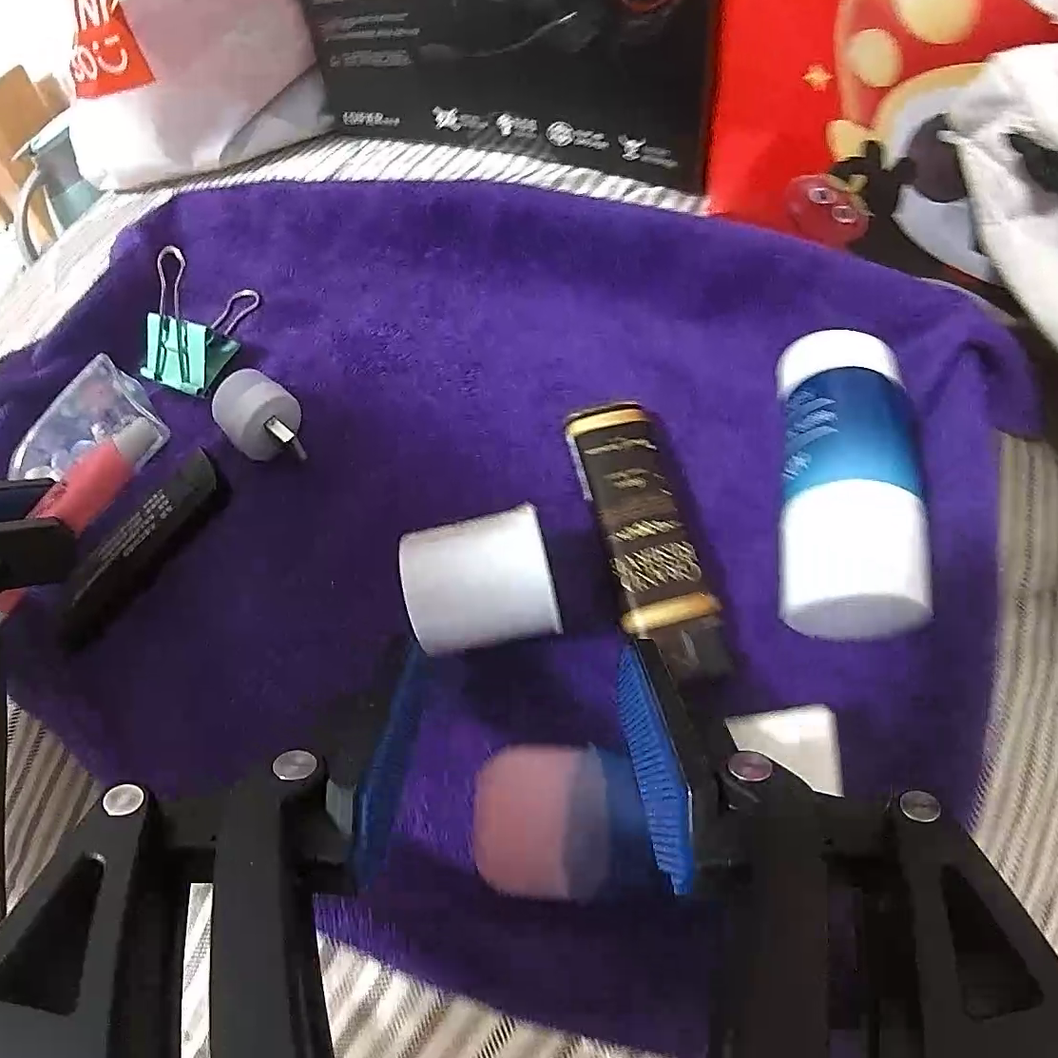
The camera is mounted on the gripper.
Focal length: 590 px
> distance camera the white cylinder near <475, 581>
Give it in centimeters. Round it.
About 12 centimeters from the camera.
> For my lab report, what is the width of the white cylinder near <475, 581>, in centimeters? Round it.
The white cylinder near <475, 581>: about 3 centimeters.
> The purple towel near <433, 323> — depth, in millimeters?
Roughly 192 millimeters.
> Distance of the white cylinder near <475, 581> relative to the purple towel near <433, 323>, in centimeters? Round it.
11 centimeters or so.
